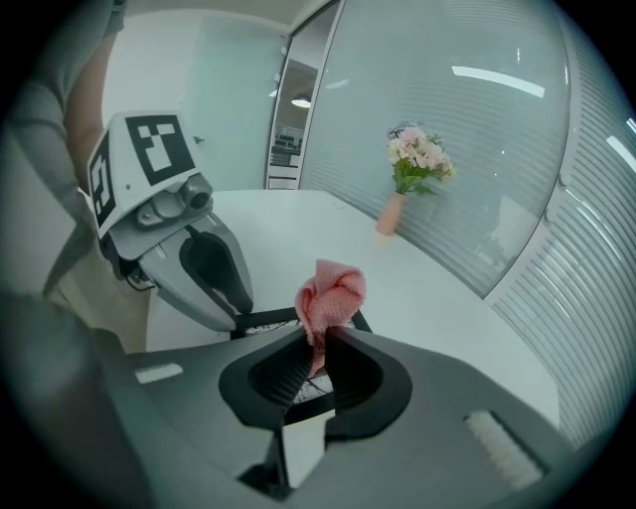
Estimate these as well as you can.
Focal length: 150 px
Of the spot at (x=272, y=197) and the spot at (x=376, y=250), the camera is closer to the spot at (x=376, y=250).
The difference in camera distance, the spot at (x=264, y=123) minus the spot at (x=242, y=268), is 107cm.
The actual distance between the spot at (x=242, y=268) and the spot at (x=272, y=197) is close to 42cm.
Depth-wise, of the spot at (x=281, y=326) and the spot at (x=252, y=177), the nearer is the spot at (x=281, y=326).
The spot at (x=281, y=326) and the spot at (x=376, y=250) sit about 28cm from each other.
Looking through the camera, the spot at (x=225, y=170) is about 133cm away.
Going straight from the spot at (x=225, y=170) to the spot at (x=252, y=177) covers 31cm.
